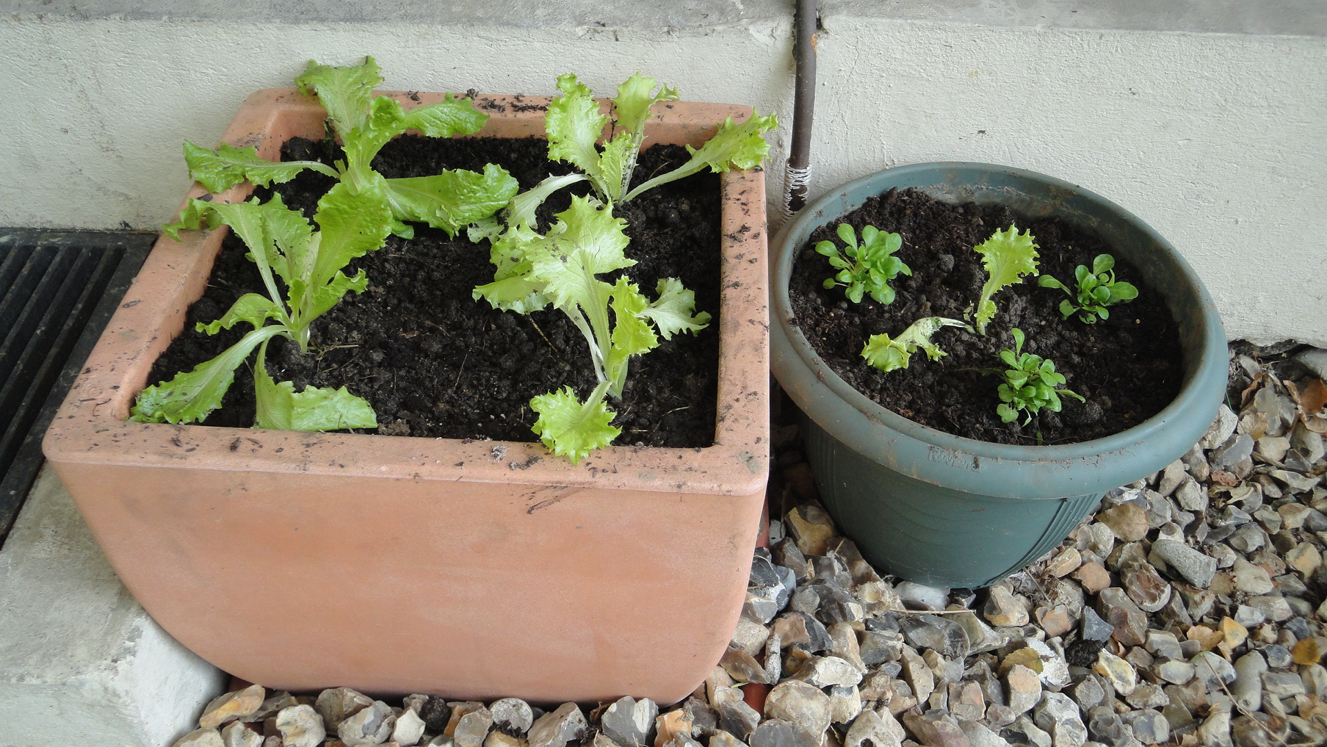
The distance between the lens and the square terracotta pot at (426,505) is fifty-five centimetres.
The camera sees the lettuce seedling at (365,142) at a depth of sixty-five centimetres.
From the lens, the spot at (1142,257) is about seventy-seven centimetres away.
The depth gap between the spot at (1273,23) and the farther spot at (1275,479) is sixteen centimetres.
